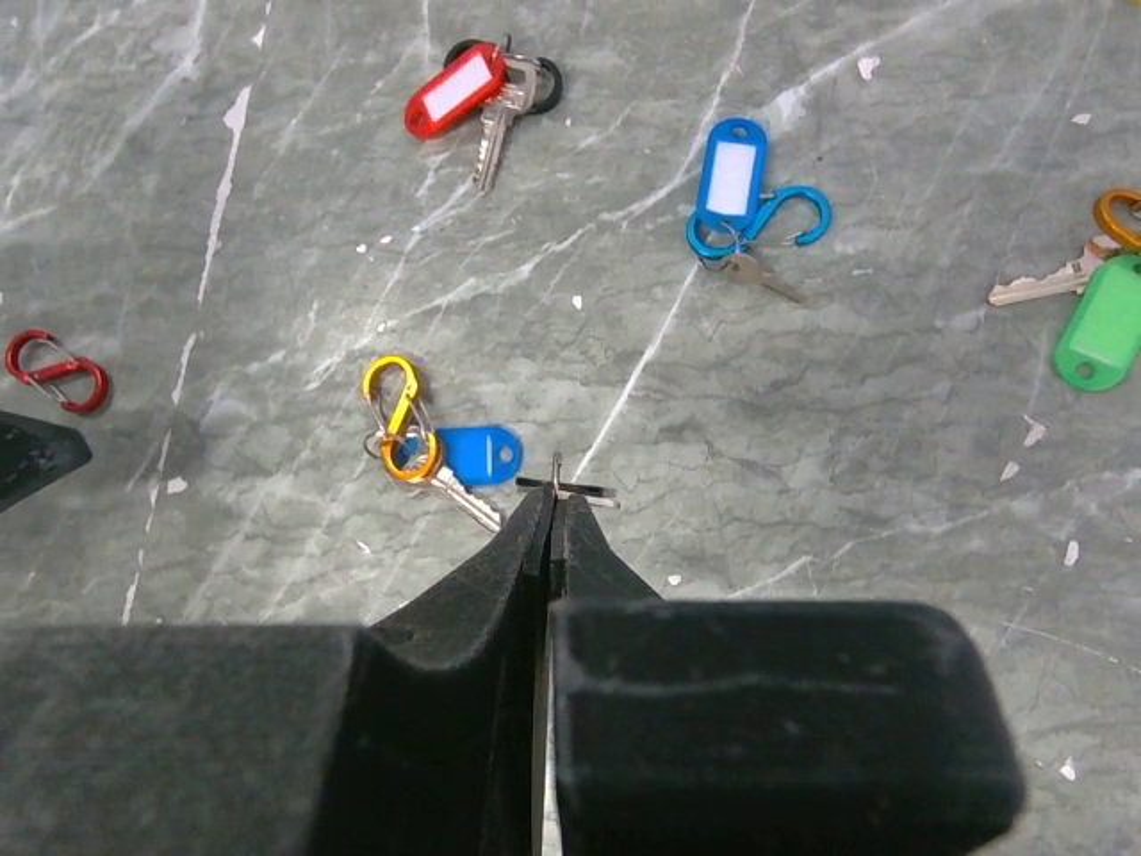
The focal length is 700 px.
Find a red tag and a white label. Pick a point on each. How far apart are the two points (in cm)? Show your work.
Red tag: at (473, 79), depth ≈ 27.5 cm
White label: at (735, 159), depth ≈ 25.7 cm
Gap across the image ≈ 10.7 cm
Depth gap = 27.5 - 25.7 = 1.8 cm
Distance = √(gap across the image² + depth gap²) = √(10.7² + 1.8²) = 10.9 cm
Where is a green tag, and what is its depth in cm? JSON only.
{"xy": [1095, 352], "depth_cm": 23.2}
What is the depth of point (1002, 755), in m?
0.038
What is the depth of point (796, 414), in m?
0.247
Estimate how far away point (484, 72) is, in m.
0.274
